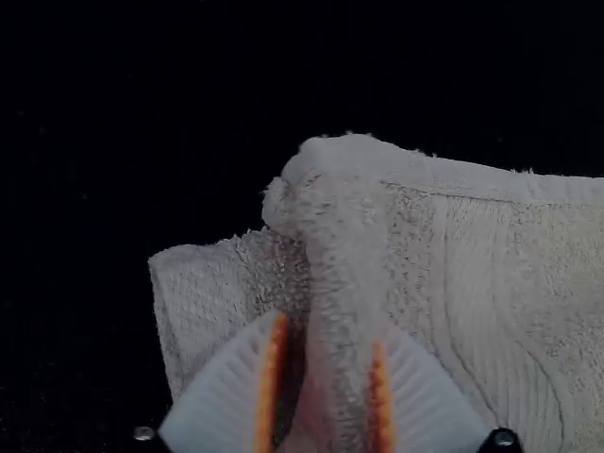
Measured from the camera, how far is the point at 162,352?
0.117 meters

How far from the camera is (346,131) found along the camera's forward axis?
0.160 m
